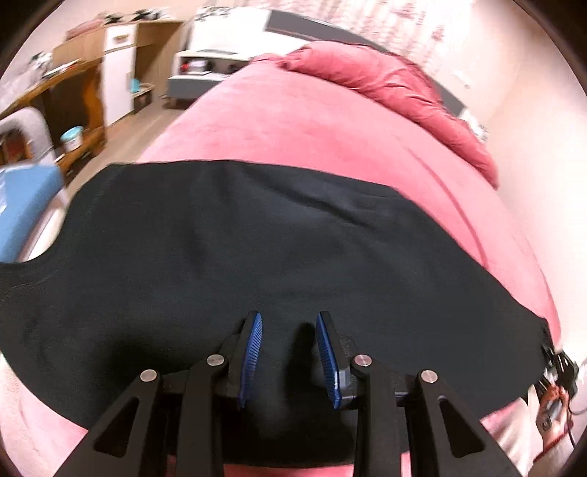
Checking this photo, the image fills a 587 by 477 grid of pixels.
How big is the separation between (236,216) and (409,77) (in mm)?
1339

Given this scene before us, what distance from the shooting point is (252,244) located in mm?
154

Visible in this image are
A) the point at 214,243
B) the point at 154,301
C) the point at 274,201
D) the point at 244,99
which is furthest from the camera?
the point at 244,99

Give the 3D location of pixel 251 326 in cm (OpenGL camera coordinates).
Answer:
(-1.7, -3.1, -9.6)

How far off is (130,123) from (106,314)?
1.519 m

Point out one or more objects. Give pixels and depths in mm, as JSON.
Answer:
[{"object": "pink plush bed", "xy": [312, 125], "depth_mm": 348}, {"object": "black knit pants", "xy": [279, 257], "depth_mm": 151}]

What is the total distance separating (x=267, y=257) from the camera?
0.490ft

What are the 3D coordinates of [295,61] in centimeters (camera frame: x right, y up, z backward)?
(2.5, 83.0, -71.0)

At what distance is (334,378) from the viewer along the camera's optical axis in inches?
2.61

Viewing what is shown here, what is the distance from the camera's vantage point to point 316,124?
1.171 feet

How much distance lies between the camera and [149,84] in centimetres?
108.8

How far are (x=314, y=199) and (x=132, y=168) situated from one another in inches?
7.20

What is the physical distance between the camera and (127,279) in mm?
116

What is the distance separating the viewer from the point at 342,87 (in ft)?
2.508

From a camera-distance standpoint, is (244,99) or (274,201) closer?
(274,201)

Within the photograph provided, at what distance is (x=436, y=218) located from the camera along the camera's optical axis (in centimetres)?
29.5

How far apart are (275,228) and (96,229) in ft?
0.480

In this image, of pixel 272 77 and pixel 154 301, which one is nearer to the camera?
pixel 154 301
